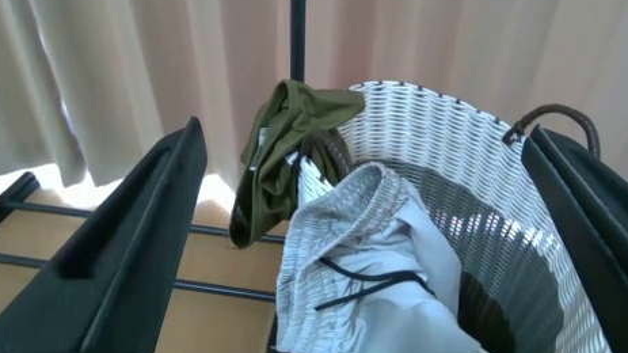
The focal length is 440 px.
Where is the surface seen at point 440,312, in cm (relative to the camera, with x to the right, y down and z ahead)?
(10.2, 11.0, 35.6)

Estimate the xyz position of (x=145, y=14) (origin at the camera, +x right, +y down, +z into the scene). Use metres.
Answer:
(-0.326, -0.315, 0.855)

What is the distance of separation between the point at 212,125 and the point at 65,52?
0.328 meters

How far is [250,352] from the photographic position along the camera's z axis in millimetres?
790

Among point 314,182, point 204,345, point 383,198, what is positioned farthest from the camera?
point 204,345

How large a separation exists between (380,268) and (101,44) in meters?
0.794

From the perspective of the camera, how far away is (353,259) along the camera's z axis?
38.0 cm

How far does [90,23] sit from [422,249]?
2.664 feet

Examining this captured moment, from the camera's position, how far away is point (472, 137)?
26.07 inches

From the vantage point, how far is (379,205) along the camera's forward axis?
1.167 feet

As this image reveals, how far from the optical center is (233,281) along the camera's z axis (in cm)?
89.6

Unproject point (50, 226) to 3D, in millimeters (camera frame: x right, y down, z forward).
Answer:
(-571, 107, 983)

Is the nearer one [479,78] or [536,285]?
[536,285]

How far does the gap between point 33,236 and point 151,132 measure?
0.326 metres

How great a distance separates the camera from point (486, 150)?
64.9 centimetres

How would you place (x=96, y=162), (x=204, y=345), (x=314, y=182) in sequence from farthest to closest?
(x=96, y=162) → (x=204, y=345) → (x=314, y=182)

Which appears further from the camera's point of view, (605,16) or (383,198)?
(605,16)

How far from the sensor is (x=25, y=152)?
3.471ft

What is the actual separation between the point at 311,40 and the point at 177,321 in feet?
1.973

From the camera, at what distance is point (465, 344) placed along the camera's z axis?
34.1 cm

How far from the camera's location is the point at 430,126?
2.367 ft

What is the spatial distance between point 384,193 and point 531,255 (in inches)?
14.92
